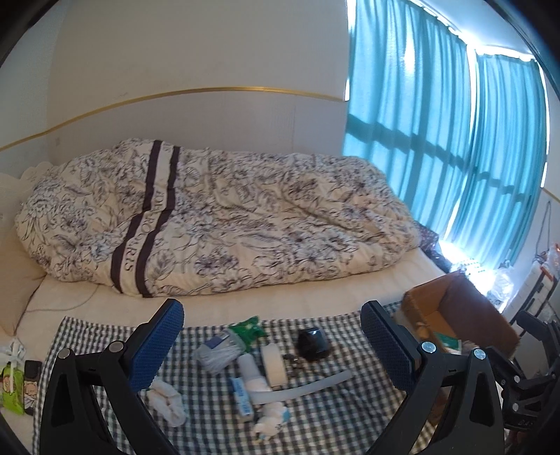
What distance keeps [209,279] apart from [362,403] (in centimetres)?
43.9

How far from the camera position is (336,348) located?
1.296ft

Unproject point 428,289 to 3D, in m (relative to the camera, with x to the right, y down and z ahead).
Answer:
(0.331, 0.103, 0.359)

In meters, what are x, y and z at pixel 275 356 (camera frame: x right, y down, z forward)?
(0.007, 0.190, 0.319)

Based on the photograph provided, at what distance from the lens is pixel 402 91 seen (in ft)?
3.463

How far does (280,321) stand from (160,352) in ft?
1.327

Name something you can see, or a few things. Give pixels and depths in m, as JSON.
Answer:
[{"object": "small black rounded pouch", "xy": [312, 345], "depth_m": 0.376}, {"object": "checked cloth", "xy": [326, 417], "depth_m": 0.273}, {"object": "bed", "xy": [315, 298], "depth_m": 0.535}, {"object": "white cylindrical tube", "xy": [254, 373], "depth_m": 0.331}, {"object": "soft green packet", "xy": [247, 329], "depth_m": 0.408}, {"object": "crumpled white cloth", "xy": [168, 403], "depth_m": 0.258}]

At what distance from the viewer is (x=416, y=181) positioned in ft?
4.847

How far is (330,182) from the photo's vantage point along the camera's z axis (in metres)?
0.754

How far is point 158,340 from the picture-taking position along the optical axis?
8.0 cm

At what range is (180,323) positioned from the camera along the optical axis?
0.103 m

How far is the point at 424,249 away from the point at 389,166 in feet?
2.828

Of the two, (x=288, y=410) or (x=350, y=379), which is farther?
(x=350, y=379)

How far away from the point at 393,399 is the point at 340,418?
0.371 ft

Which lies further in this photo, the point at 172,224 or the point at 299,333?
the point at 172,224

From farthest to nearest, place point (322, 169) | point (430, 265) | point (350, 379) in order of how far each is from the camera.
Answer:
point (322, 169) > point (430, 265) > point (350, 379)

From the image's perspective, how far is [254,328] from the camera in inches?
16.17

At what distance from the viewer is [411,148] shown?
1.337 m
